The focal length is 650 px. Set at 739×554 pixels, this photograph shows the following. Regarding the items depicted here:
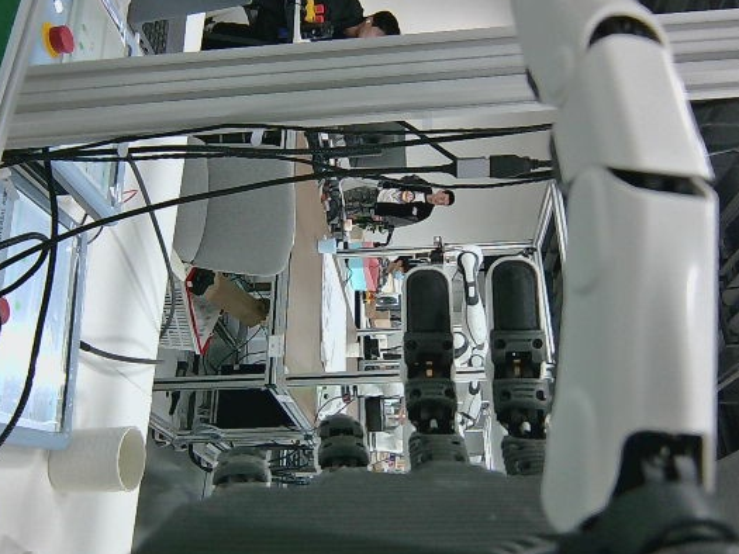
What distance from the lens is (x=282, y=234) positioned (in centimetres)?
181.1

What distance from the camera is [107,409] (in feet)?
3.178

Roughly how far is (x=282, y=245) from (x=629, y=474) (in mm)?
1752

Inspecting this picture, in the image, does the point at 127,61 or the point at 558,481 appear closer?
the point at 558,481

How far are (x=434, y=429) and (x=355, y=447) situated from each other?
25 millimetres

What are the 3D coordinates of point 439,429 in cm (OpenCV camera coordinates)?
(2.1, 4.7, 19.8)

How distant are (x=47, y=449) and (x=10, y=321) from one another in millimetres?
203

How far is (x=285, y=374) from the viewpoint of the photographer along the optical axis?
218.1cm

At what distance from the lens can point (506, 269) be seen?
0.219 metres

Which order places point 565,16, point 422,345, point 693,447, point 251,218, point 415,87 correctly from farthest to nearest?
point 251,218 > point 415,87 > point 422,345 > point 565,16 > point 693,447

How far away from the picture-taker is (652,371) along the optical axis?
7.0 centimetres

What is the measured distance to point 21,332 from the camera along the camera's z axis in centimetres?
71.4

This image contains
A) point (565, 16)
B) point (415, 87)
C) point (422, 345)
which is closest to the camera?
point (565, 16)

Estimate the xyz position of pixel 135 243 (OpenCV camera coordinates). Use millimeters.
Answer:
(-394, -56, 1103)

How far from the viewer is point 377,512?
89 millimetres

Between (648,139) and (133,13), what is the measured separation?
3.909 feet

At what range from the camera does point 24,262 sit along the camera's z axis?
70.2cm

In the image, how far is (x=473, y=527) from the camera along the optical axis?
3.33 inches

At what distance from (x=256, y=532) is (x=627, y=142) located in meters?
0.067

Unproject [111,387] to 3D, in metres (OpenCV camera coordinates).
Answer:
(-0.390, 0.168, 0.984)

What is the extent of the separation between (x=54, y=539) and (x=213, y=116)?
62.0 centimetres

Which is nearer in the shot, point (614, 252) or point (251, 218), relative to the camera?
point (614, 252)
